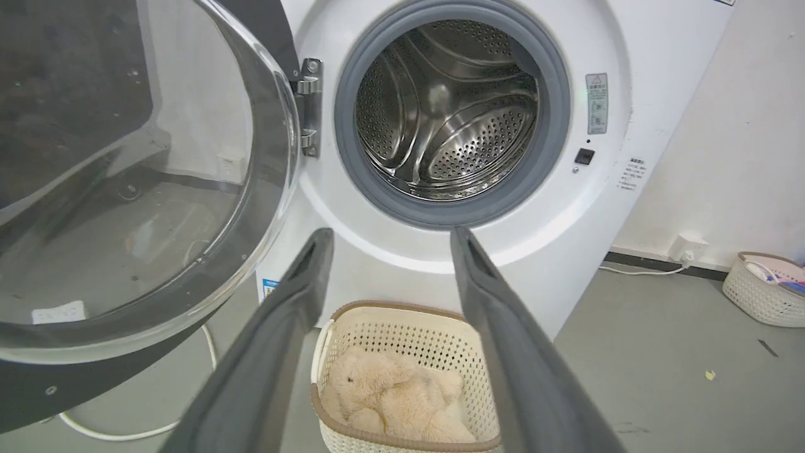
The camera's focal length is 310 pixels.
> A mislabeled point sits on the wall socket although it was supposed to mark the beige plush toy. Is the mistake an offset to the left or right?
right
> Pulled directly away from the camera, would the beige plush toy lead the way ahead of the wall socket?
no
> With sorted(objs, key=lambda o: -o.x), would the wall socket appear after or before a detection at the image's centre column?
before
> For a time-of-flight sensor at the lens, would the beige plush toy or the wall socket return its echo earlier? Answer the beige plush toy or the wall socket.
the beige plush toy
